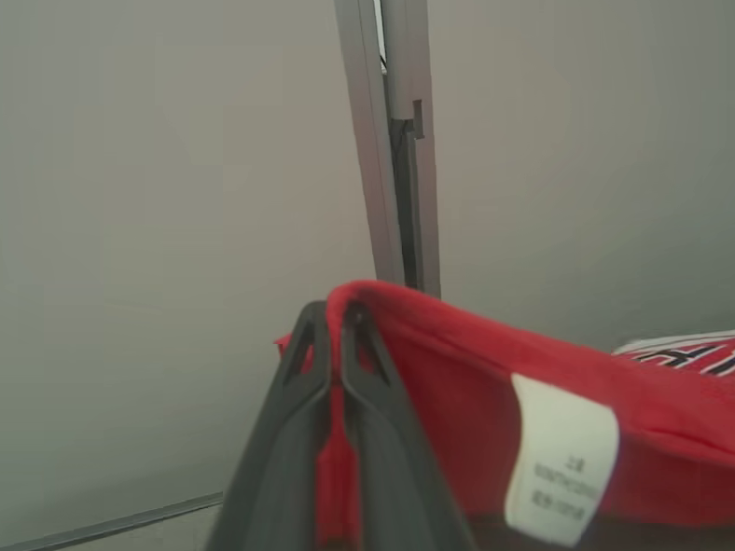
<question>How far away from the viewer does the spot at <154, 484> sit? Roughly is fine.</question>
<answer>Roughly 50 centimeters from the viewpoint.</answer>
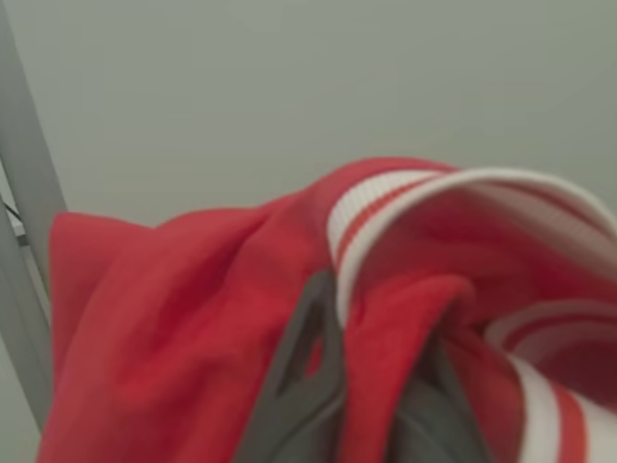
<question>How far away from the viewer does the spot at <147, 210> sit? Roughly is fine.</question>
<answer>Roughly 55 centimeters from the viewpoint.</answer>
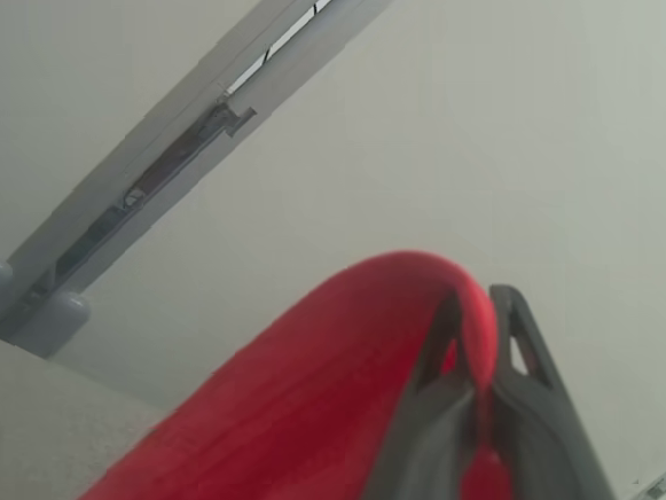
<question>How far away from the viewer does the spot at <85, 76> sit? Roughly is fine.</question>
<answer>Roughly 52 centimeters from the viewpoint.</answer>
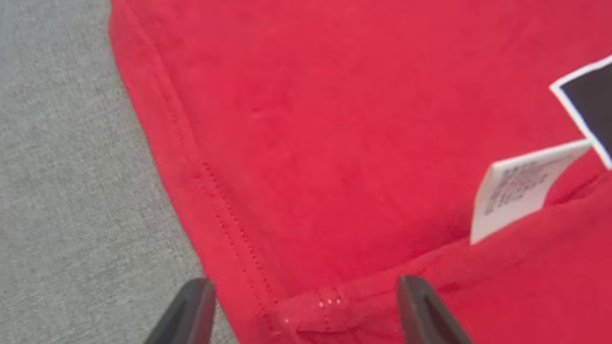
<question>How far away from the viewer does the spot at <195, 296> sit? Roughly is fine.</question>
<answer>Roughly 9 centimeters from the viewpoint.</answer>
